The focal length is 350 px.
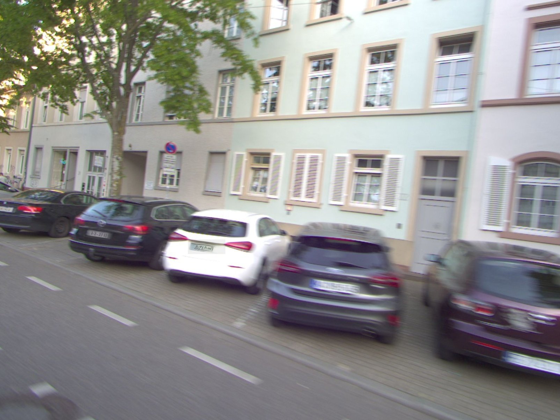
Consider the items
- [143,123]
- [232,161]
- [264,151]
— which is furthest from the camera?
[143,123]

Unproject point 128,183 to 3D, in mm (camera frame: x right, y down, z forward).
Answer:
(-8183, -1377, 19346)

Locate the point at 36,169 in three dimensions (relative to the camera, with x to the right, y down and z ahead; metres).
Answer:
(-16.13, -2.57, 24.18)

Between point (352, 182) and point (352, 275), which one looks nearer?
point (352, 275)

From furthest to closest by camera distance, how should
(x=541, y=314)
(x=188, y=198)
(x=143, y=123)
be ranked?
(x=143, y=123) > (x=188, y=198) > (x=541, y=314)

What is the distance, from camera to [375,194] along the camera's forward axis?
1059 cm

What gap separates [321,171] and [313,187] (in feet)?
1.92

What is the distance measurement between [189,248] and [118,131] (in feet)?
19.0

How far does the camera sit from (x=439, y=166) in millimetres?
9563

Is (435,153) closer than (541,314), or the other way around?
(541,314)

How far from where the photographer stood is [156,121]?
55.1 ft

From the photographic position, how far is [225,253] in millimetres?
5982

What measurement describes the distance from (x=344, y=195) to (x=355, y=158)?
1188 mm

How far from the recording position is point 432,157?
960 centimetres

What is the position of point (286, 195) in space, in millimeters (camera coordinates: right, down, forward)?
(253, -508, 12305)

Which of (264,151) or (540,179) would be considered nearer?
(540,179)

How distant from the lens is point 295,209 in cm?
1203

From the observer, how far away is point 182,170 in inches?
610

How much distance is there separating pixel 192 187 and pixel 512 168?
11673 mm

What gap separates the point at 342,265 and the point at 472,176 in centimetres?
666

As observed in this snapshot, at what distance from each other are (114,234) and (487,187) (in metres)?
8.79

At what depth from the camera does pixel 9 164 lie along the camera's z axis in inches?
1042

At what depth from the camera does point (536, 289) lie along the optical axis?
147 inches
